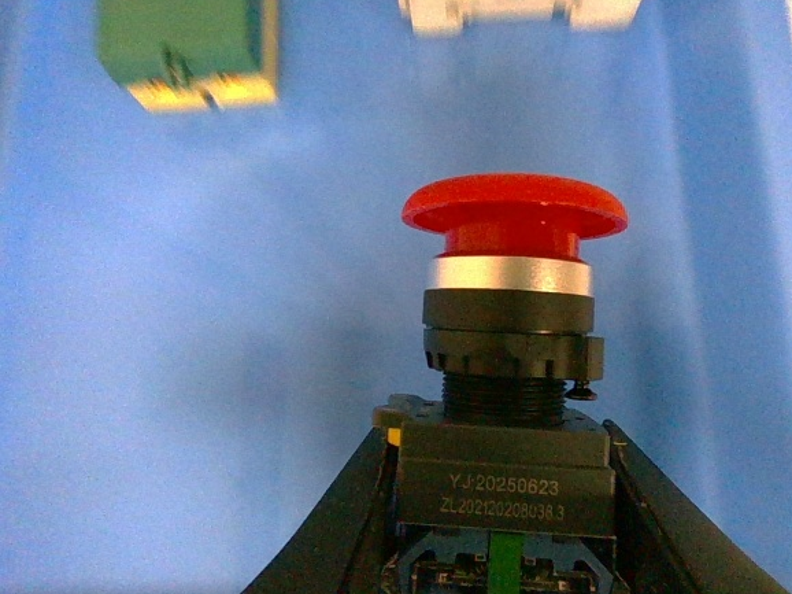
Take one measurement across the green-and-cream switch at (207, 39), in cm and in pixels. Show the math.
Real size ≈ 5.3 cm
Edges: (96, 39), (278, 39)
Size in pixels = 278 − 96 = 182 px
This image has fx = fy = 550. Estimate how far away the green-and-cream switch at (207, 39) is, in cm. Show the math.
Depth = focal length × real size ÷ size in pixels = 550 × 5.3 ÷ 182 = 16.0 cm
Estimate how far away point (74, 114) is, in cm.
18.4
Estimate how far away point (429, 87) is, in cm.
18.1
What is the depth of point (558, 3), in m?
0.179
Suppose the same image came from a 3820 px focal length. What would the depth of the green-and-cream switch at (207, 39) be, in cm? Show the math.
Depth = focal length × real size ÷ size in pixels = 3820 × 5.3 ÷ 182 = 111.2 cm
